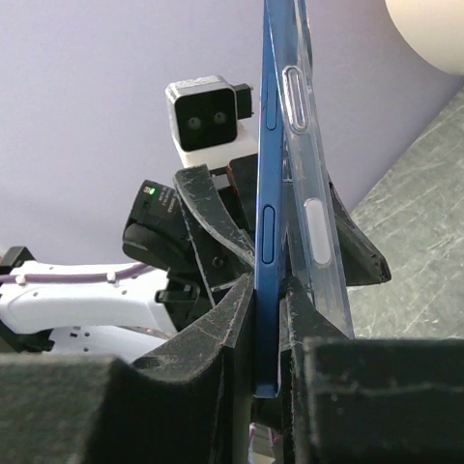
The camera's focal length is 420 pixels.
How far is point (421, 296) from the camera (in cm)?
51.3
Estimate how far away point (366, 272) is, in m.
0.220
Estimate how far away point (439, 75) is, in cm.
66.7
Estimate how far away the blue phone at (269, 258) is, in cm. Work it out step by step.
Physical size ≈ 11.8 cm
Edge pixels: (267, 397), (274, 59)
Apparent size = √((274 - 267)² + (397 - 59)²) = 338 px
Distance = focal length × physical size / apparent size = 420 × 11.8 / 338 = 14.7 cm
